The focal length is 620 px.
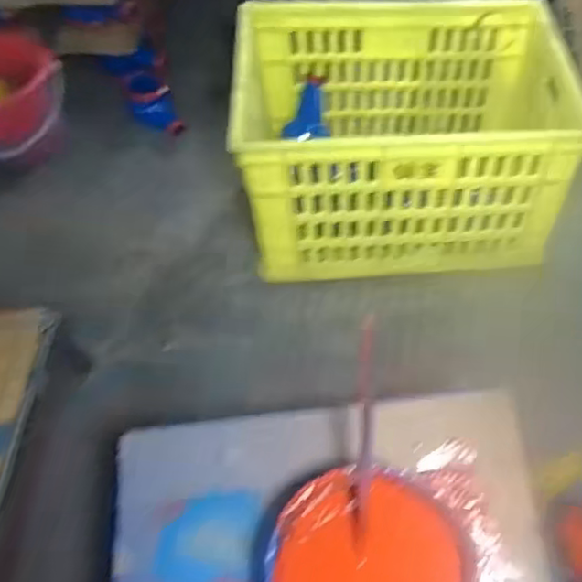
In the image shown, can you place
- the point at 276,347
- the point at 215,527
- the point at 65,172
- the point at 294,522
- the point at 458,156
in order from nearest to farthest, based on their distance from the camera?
the point at 294,522
the point at 215,527
the point at 458,156
the point at 276,347
the point at 65,172

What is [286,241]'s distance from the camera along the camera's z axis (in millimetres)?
970

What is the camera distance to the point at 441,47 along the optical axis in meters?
1.02

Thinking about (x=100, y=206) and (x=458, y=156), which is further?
(x=100, y=206)

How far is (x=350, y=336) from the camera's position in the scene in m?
1.00

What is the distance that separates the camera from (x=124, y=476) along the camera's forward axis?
59.8 centimetres

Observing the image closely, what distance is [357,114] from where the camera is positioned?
1.14m

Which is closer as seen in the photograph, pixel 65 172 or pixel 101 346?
pixel 101 346

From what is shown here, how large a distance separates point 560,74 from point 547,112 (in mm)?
64

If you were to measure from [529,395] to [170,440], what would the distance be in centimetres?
62.4

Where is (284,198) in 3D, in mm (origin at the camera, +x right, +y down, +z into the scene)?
(-3, -134, 903)

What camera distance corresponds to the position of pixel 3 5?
116.1 cm

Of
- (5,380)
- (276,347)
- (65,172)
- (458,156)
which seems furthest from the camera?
(65,172)

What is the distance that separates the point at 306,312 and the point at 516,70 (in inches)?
22.53

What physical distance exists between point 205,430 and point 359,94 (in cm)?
73.4

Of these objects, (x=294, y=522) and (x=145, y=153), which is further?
(x=145, y=153)

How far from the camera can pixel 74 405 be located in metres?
0.89

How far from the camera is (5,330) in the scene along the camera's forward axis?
93.1cm

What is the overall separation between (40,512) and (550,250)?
80.2cm

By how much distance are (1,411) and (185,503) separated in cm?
42.2

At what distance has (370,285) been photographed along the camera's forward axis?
1.02m

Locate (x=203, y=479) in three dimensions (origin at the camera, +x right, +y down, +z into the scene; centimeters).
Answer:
(-7.3, 17.1, 59.3)

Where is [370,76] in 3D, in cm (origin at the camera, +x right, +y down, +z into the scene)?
(14.5, -38.0, 107.4)
